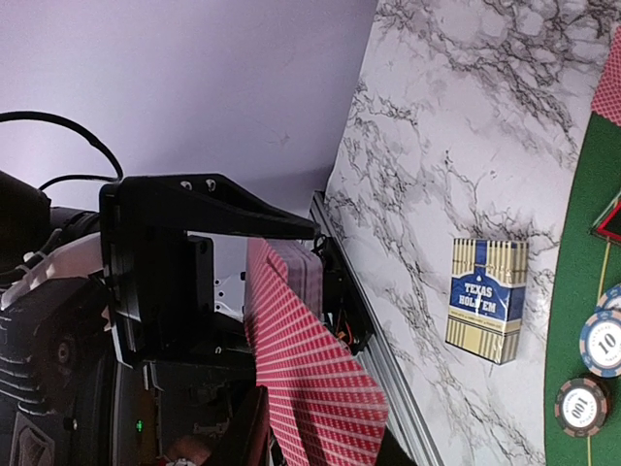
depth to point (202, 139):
54 cm
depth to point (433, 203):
32 cm
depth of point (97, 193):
55 cm
